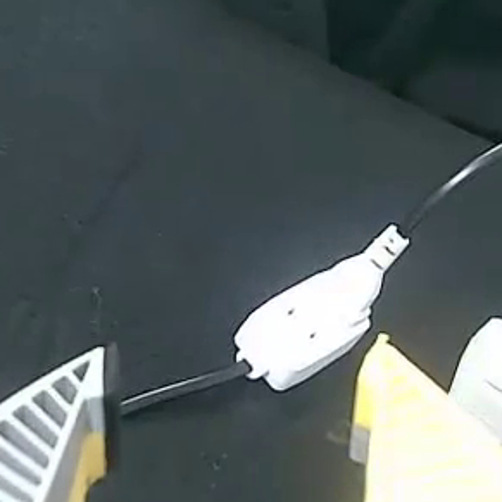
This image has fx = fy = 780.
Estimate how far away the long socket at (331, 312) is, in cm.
28.4
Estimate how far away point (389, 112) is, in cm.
43.3
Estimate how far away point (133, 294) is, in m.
0.296
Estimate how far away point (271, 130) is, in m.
0.389
